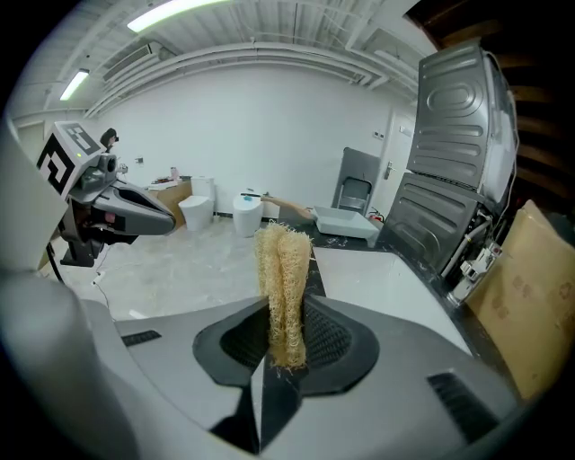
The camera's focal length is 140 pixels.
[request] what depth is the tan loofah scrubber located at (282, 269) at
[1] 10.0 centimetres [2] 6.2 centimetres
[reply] [1] 10.0 centimetres
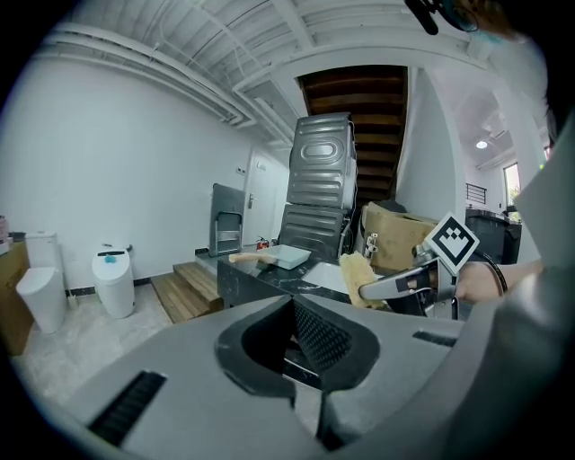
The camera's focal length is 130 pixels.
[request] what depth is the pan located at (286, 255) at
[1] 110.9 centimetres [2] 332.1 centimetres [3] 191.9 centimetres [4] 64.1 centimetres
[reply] [4] 64.1 centimetres
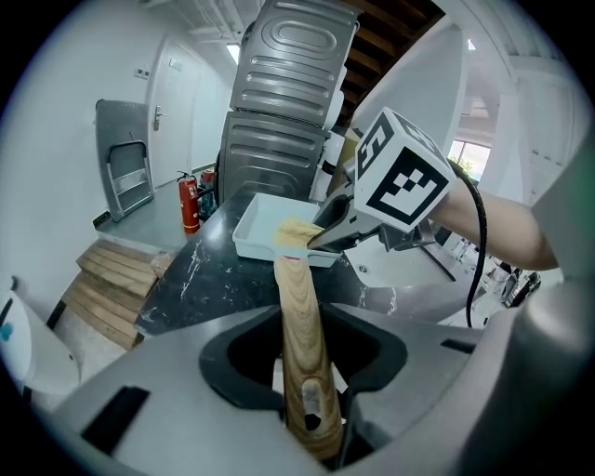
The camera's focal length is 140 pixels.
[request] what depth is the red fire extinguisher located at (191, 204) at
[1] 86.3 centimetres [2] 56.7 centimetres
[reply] [1] 86.3 centimetres
